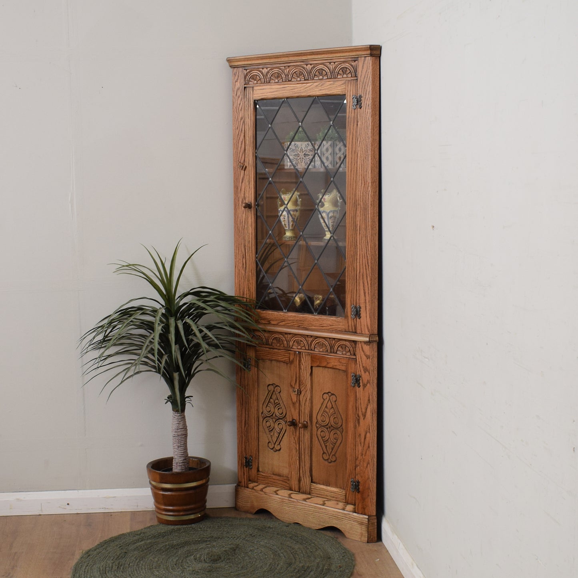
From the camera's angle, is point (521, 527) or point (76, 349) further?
point (76, 349)

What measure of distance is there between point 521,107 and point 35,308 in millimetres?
2549

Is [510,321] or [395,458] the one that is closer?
[510,321]

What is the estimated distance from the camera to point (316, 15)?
9.93 feet

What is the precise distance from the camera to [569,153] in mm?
1278

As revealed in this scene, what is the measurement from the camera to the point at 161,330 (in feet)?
9.00

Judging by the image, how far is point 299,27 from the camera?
3.03 meters

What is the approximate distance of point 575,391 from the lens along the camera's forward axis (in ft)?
4.15

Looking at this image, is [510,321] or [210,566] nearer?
[510,321]

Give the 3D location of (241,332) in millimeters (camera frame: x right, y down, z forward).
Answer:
(-236, 214, 2973)

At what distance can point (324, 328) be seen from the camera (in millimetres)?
2865

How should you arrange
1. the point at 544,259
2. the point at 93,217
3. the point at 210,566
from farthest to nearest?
the point at 93,217
the point at 210,566
the point at 544,259

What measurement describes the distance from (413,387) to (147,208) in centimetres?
164

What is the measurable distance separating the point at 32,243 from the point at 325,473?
1883 millimetres

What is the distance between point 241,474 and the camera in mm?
3135

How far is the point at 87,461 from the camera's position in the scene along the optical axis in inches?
125

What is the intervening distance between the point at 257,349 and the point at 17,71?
183cm

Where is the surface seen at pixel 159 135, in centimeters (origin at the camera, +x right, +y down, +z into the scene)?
(-66, -79, 307)

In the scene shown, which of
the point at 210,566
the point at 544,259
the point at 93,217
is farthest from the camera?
the point at 93,217

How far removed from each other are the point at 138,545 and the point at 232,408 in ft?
2.65

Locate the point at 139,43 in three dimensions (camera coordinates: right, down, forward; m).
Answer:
(-0.75, -1.24, 3.02)

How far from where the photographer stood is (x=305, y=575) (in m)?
2.51

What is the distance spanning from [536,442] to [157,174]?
230 cm
